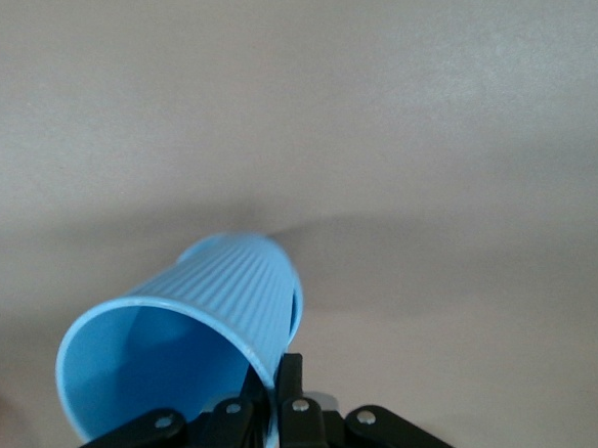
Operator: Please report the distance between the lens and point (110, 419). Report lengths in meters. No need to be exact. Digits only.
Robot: 0.15
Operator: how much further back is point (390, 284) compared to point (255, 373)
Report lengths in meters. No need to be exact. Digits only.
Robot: 0.21
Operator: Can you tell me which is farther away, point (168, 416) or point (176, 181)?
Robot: point (176, 181)
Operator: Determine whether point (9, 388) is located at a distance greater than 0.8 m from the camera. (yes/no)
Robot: no
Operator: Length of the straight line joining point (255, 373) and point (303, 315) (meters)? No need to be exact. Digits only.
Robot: 0.22
